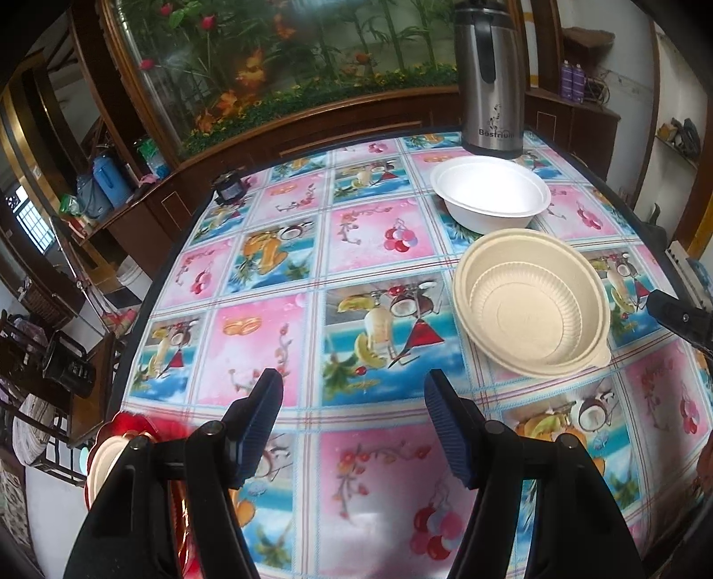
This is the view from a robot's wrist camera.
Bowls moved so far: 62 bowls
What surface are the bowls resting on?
They are on a table with a shiny cover printed with fruit, drinks and beach scenes.
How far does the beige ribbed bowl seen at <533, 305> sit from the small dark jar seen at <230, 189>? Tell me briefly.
Just about 543 mm.
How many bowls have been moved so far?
62 bowls
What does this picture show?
Two black gripper fingers reach over a table with a colorful patterned cover, where a white bowl, a beige bowl, a metal flask and a red dish are set out.
